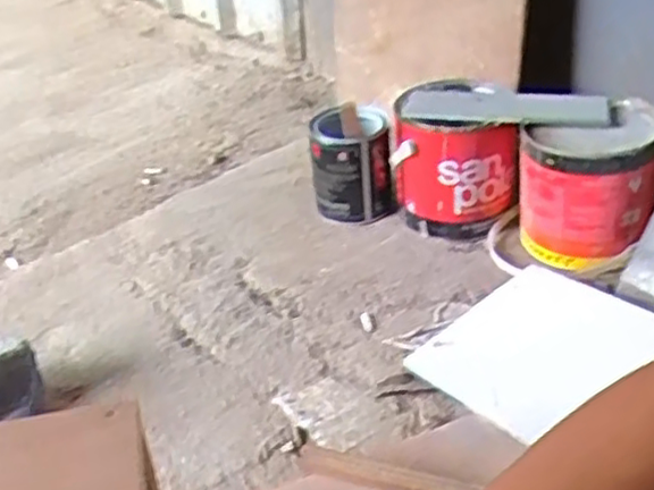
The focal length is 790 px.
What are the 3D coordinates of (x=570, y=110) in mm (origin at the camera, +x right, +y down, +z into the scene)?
(294, -163, 967)

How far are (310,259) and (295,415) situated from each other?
0.28 meters

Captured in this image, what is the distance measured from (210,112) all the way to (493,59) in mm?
661

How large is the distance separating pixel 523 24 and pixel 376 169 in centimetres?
28.8

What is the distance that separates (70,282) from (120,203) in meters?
0.25

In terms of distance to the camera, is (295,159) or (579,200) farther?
(295,159)

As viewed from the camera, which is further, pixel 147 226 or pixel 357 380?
pixel 147 226

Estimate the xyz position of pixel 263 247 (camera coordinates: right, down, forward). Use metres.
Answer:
(-0.083, 0.004, 1.042)

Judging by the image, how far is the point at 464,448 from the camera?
2.305 ft

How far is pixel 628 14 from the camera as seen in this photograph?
1.09m

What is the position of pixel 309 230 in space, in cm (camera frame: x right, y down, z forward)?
(-2.4, -1.9, 107.1)

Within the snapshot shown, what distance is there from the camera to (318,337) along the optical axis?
0.88m

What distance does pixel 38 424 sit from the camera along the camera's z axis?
48.4 centimetres

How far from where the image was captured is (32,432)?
0.48m

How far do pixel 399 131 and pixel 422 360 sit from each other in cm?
32.7

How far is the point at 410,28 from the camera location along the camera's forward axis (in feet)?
4.11

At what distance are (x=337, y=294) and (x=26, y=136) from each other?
81.5 centimetres

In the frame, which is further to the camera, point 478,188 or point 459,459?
point 478,188

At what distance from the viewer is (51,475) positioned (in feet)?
1.49

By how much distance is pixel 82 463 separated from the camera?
0.46 m

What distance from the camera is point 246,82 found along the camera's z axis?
1753 millimetres

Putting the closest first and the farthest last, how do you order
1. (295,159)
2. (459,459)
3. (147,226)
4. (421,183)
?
1. (459,459)
2. (421,183)
3. (147,226)
4. (295,159)

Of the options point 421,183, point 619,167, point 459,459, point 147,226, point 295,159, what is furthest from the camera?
point 295,159
